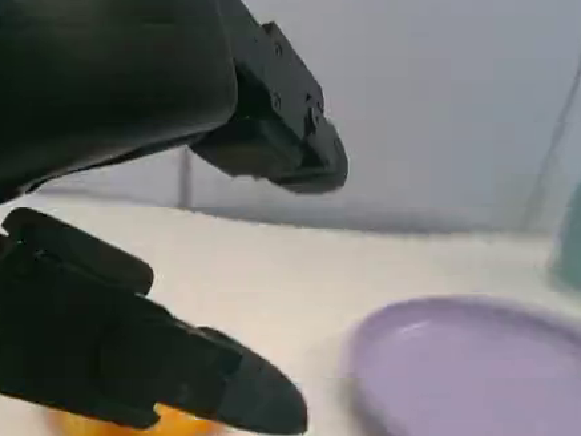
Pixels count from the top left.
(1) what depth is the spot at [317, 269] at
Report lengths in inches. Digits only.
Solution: 19.9
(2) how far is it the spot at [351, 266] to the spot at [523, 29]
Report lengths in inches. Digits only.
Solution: 11.2
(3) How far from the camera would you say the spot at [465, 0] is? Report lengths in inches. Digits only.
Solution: 20.7
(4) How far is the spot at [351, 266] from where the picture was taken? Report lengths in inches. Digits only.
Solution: 20.7
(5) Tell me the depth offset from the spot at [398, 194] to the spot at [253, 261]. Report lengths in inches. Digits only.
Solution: -4.0
